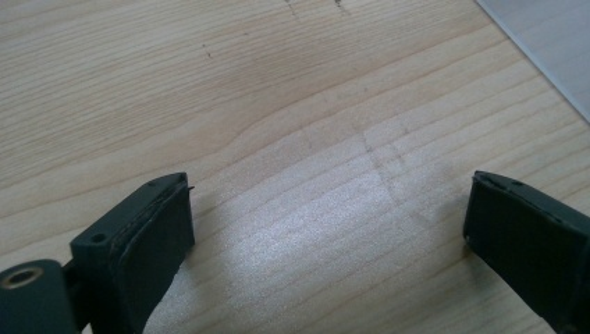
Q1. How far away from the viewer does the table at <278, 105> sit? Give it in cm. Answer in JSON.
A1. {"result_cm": 11.9}

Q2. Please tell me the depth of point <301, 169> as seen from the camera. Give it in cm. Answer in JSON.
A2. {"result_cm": 10.9}

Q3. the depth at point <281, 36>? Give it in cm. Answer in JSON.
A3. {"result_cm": 13.1}

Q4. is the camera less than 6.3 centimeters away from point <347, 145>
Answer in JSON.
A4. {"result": false}

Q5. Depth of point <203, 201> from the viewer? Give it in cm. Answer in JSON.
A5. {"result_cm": 10.6}

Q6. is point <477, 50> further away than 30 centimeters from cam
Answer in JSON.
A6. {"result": false}

